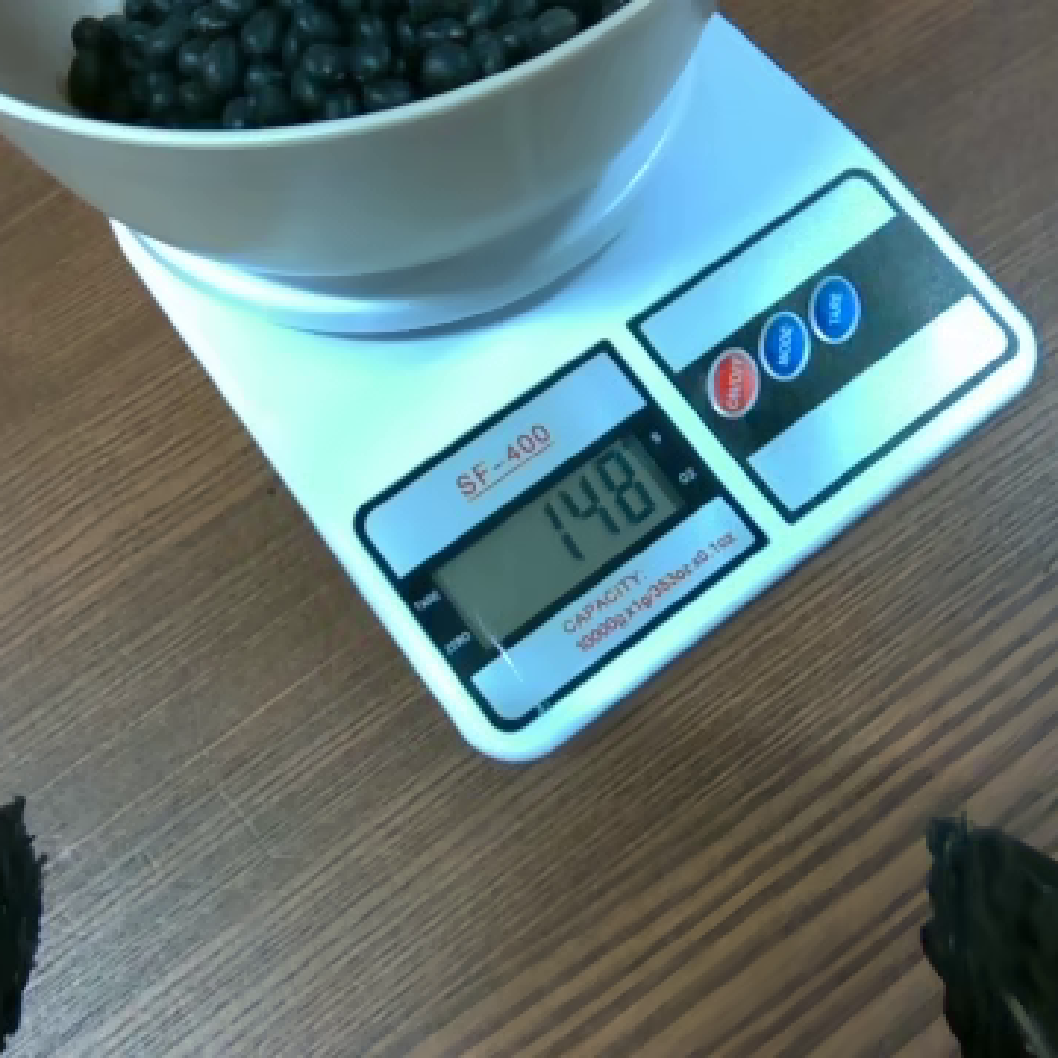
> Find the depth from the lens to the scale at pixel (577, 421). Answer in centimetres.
20.2
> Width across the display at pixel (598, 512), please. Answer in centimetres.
2.0
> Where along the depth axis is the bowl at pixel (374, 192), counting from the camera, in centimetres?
14.5
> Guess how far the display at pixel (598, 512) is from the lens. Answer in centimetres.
19.8
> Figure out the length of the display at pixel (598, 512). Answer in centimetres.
5.1
